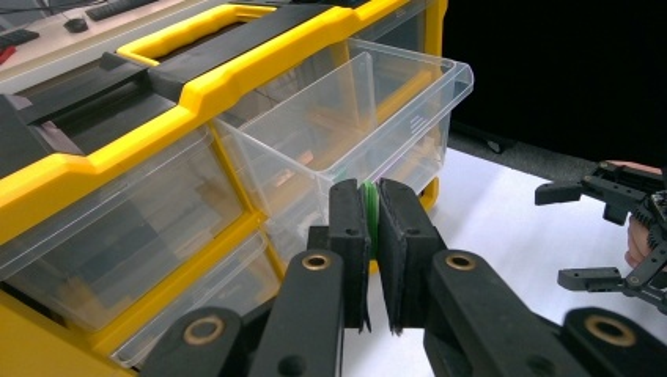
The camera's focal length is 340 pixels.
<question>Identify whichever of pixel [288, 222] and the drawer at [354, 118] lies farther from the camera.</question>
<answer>The drawer at [354, 118].</answer>
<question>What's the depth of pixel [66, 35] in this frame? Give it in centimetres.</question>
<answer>113.7 centimetres.</answer>
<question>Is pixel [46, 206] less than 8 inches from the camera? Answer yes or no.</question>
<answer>Yes.</answer>
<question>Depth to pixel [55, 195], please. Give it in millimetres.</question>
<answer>144 millimetres.</answer>
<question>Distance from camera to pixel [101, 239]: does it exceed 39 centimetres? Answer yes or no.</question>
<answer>No.</answer>
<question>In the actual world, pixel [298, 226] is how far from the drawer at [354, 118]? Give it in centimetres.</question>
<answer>9.8 centimetres.</answer>
